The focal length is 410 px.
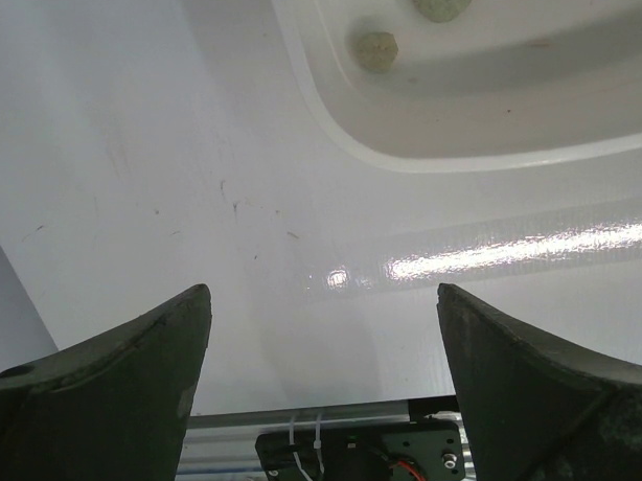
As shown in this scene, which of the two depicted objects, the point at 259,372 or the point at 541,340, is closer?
the point at 541,340

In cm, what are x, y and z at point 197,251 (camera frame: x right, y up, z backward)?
(-10.2, -0.9, -33.8)

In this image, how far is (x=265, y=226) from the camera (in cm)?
32.0

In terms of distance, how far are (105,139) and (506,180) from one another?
29.8 cm

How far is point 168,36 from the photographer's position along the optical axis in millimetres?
276

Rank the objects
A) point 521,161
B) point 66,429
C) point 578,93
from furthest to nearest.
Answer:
point 578,93 > point 521,161 > point 66,429

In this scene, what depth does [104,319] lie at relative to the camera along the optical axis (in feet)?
1.253

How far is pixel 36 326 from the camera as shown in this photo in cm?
40.0

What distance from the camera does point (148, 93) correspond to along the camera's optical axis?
294mm

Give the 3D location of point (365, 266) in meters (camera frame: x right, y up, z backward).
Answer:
(0.035, -0.020, -0.321)

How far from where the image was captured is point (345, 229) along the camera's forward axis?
311mm

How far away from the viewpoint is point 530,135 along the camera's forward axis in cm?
21.8

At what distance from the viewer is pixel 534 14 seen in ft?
0.777

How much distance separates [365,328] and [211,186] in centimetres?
17.0

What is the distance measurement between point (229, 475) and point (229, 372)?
0.143m

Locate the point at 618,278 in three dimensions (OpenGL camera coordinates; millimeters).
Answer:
(221, -28, -294)

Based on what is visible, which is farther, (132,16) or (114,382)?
(132,16)

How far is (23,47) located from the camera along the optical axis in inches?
11.59

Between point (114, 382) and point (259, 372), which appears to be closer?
point (114, 382)

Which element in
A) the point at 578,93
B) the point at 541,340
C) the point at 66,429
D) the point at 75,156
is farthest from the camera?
the point at 75,156

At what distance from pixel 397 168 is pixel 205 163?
161 millimetres

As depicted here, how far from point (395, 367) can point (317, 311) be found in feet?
0.285

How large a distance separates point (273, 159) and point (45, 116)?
0.588 feet
